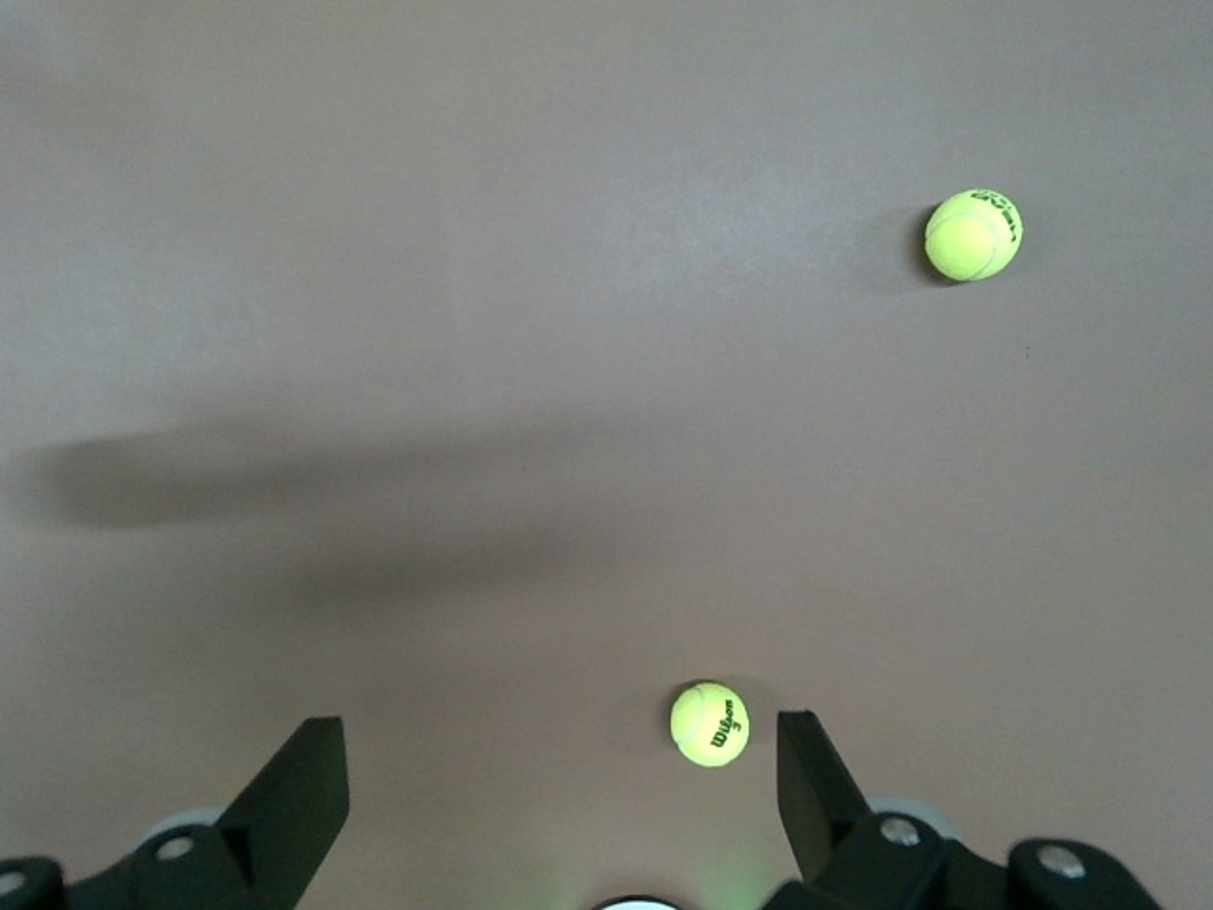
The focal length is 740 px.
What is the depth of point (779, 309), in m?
0.605
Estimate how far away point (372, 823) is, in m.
0.709
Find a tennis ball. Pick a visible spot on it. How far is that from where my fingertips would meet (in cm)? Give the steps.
Where the fingertips would meet: pixel (562, 725), depth ≈ 16.4 cm
Tennis ball: pixel (975, 232), depth ≈ 53.4 cm
Ahead = object depth - fingertip depth = 53.4 - 16.4 = 37.0 cm
Right of the fingertips ≈ 27.8 cm
Down from the fingertips ≈ -22.5 cm
Distance = √(ahead² + right² + down²) = √(37.0² + 27.8² + (-22.5)²) = 51.5 cm
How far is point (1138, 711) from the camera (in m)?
0.670
